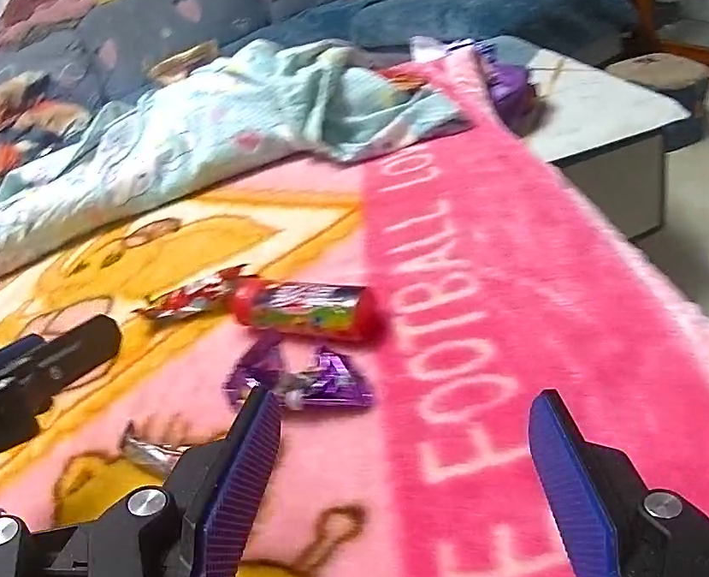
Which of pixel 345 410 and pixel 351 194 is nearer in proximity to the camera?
pixel 345 410

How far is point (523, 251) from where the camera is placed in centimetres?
33.2

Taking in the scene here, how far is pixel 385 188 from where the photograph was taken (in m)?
0.454

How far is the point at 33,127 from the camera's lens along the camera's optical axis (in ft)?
5.791

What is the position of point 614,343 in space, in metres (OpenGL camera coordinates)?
(0.136, -0.030, -0.252)

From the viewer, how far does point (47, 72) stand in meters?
2.002

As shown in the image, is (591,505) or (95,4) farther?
(95,4)

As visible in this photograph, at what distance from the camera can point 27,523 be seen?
0.264m

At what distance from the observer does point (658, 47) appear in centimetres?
197.9

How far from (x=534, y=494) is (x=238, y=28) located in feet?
9.102

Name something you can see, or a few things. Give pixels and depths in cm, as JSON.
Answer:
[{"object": "pink blanket", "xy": [580, 325], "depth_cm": 27.0}, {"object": "red tube", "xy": [301, 308], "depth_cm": 31.5}, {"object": "purple wrapper", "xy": [306, 381], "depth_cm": 27.8}]

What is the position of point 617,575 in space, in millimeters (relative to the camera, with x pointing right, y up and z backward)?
(38, -43, -62)

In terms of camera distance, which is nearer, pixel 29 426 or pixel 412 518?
pixel 29 426

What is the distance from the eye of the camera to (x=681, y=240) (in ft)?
3.507

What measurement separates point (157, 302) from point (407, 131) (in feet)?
0.969

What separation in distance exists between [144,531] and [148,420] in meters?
0.263

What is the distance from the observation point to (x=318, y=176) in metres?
0.517

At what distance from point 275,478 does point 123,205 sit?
0.444 m
